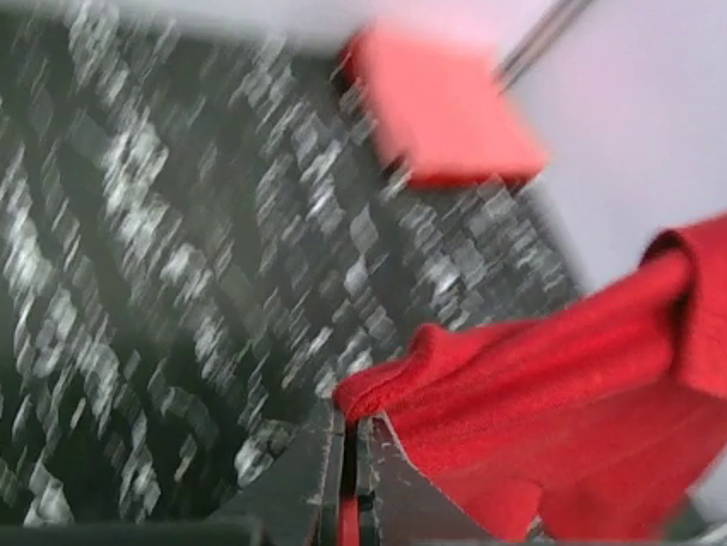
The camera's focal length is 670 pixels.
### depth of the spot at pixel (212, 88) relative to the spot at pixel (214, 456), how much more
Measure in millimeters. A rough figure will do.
213 millimeters.

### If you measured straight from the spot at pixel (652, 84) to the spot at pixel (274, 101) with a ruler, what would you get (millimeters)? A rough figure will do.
514 millimeters.

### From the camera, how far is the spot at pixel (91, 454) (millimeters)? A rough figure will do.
483 millimeters.

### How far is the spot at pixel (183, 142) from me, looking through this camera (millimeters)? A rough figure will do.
683 millimeters.

